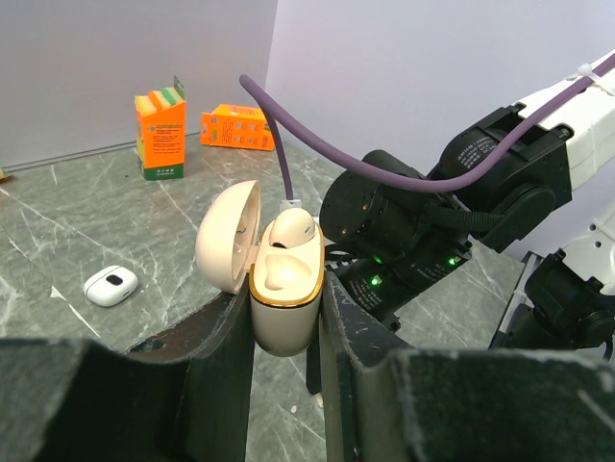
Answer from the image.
What's the depth to the point at (451, 422) in millimetres?
Answer:
Approximately 31 millimeters.
Based on this photo, what's the distance between the point at (451, 422) and the point at (308, 262) in millimetres?
Answer:
Straight line: 93 millimeters.
distance from camera to the point at (472, 217) in millimetres?
Answer:
Depth: 248 millimeters.
